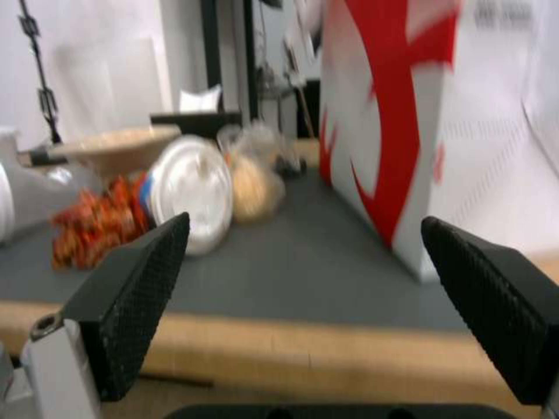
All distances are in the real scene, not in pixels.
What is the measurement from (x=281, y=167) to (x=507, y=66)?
34.0 centimetres

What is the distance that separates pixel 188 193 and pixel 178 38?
786 mm

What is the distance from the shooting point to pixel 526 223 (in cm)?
25.2

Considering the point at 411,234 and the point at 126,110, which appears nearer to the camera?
the point at 411,234

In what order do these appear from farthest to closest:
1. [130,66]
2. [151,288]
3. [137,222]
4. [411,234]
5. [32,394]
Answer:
[130,66] → [137,222] → [411,234] → [151,288] → [32,394]

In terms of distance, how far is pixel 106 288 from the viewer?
7.8 centimetres

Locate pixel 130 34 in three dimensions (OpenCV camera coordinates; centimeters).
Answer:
(-43.6, -38.7, 82.2)

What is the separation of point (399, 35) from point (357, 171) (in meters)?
0.123

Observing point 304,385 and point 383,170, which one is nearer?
point 304,385

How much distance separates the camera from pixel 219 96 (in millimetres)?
836

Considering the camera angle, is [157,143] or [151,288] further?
[157,143]

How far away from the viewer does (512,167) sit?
0.773 feet

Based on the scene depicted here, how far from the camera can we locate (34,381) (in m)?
0.061

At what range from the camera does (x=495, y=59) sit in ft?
0.686

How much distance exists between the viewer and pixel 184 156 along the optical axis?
0.932 feet

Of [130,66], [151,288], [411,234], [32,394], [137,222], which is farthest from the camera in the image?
[130,66]

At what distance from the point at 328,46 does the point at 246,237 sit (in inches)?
8.64

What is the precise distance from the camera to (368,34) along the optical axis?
276mm

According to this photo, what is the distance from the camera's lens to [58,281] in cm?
27.9

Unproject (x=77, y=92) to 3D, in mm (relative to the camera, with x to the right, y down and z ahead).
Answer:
(-649, -284, 905)

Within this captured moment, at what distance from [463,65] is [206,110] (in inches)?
25.32

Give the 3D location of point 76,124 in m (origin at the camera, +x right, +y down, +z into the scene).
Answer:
(-0.675, -0.214, 0.937)

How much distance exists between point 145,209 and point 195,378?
7.65 inches
